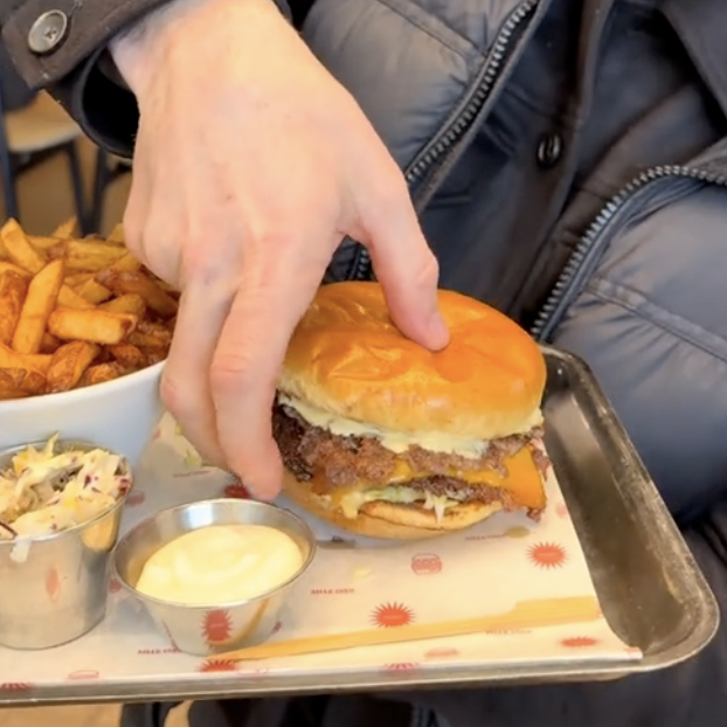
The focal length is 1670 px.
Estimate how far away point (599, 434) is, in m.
0.733
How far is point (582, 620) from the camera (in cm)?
63.6
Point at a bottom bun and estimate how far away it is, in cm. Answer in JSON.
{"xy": [388, 516], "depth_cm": 67.5}
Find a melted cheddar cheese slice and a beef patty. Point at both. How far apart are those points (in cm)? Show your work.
Melted cheddar cheese slice: pixel (512, 482), depth ≈ 69.0 cm
Beef patty: pixel (382, 461), depth ≈ 67.7 cm
Offset in the image plane ≈ 5.5 cm
Depth offset = 69.0 - 67.7 = 1.3 cm
Distance = √(offset in the image plane² + depth offset²) = √(5.5² + 1.3²) = 5.7 cm
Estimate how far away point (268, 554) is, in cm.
64.8
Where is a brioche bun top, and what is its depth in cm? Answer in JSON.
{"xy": [412, 373], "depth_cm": 67.2}
